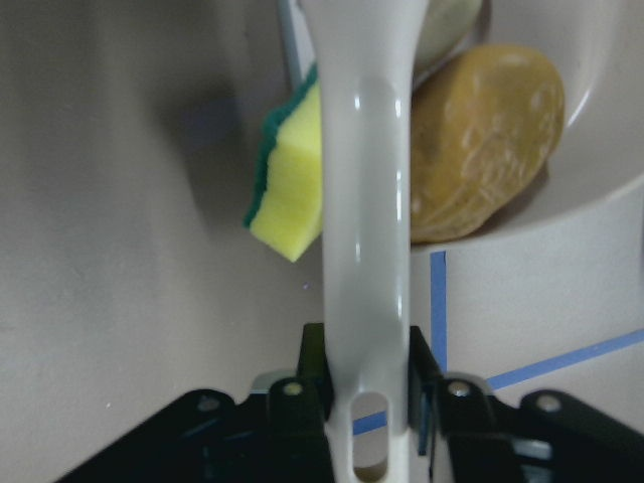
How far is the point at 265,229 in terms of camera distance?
18.3cm

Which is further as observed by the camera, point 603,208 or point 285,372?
point 603,208

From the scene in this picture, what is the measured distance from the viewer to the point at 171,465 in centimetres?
8.8

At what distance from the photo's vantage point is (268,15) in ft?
0.654

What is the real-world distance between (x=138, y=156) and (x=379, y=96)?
119 millimetres

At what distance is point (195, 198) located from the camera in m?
0.206

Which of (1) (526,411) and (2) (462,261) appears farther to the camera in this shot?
(2) (462,261)

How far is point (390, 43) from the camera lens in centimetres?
11.6

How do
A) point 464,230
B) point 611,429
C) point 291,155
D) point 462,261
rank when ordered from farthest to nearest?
point 462,261 → point 464,230 → point 291,155 → point 611,429

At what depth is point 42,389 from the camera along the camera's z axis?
0.663 ft

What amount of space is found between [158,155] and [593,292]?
10.88 inches

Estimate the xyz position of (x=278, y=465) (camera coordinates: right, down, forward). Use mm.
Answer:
(-9, 40, 83)

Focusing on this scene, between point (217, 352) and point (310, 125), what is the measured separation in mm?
124

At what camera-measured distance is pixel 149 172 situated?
19.7 cm

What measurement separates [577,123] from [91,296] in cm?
24.0

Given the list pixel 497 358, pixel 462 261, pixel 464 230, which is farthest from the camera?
pixel 497 358

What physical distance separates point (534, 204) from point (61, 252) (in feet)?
0.669

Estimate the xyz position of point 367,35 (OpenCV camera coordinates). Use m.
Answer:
(0.009, -0.050, 0.115)

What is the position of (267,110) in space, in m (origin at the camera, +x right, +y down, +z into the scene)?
(-0.028, -0.058, 0.208)

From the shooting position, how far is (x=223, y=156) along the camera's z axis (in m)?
0.206

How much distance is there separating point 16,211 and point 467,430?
0.597ft

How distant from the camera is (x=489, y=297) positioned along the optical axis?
0.277 meters

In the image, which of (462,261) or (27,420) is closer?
(27,420)
